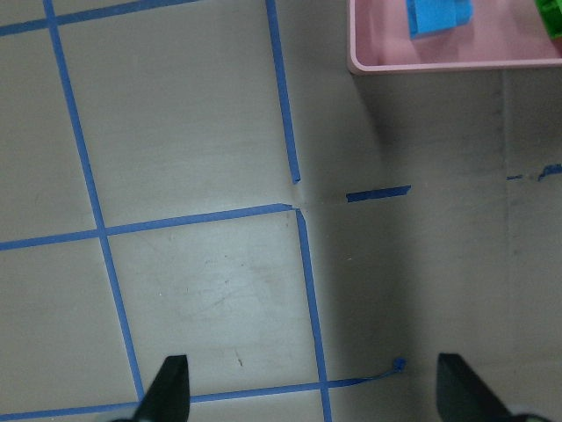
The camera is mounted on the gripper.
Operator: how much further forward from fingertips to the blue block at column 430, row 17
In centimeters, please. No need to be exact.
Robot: 26 centimeters
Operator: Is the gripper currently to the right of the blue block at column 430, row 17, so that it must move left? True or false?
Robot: false
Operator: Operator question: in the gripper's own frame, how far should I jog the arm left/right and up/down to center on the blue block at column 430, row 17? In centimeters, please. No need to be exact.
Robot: right 13 centimeters and up 22 centimeters
